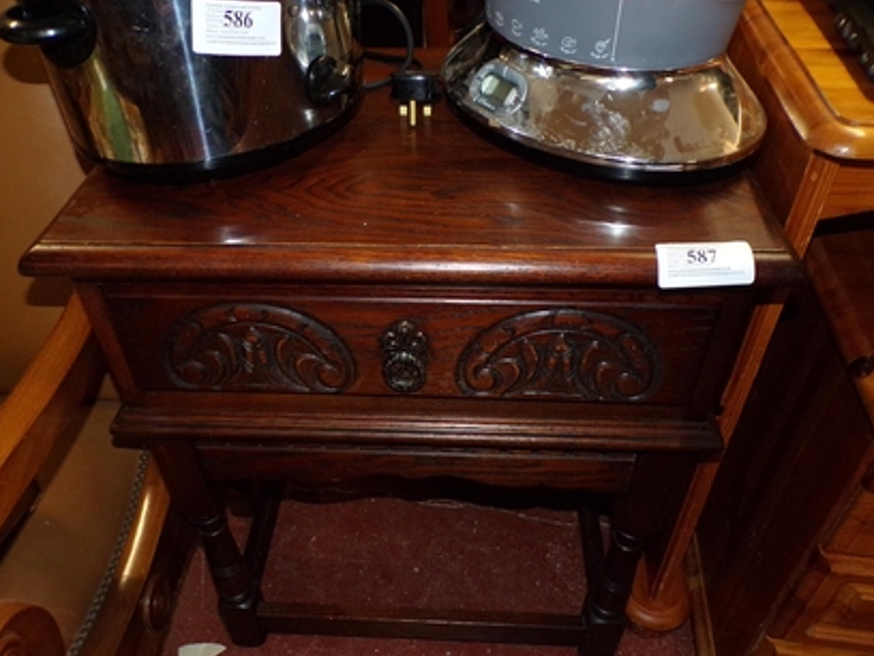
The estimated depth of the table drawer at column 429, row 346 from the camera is 717 mm.
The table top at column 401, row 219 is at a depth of 685 mm.
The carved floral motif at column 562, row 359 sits 721 mm from the camera.
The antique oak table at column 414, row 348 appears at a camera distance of 716 mm.
